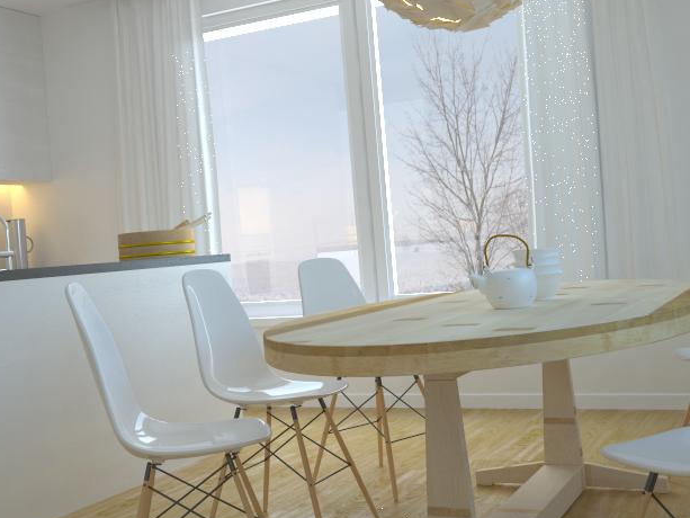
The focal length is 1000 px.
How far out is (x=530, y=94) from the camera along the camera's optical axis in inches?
209

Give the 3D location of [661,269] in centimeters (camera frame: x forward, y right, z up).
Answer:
(507, 155, -5)

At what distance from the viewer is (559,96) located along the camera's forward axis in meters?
5.23

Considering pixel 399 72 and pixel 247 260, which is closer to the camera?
pixel 399 72

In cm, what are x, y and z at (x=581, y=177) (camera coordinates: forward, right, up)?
(518, 119, 42)

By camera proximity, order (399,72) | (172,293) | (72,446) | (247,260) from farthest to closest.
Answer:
(247,260)
(399,72)
(172,293)
(72,446)

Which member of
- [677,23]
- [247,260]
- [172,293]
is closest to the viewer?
[172,293]

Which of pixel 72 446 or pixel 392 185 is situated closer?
pixel 72 446

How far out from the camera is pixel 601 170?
5211 mm

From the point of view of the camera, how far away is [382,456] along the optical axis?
4.27 m

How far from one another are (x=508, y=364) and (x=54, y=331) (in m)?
2.18

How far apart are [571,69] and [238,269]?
7.76ft

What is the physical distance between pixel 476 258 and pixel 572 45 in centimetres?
125

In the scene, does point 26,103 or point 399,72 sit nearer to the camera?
point 399,72

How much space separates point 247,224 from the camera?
245 inches

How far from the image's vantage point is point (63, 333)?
3804 mm

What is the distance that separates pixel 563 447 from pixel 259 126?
3187 millimetres

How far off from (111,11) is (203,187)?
1.36 metres

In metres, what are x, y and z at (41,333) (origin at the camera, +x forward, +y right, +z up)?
(3.69, -1.15, -0.28)

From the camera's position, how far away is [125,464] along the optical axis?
411 centimetres

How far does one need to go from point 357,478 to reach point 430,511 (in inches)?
35.3

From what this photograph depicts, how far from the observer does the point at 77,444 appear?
384cm

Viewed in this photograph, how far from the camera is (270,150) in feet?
20.1
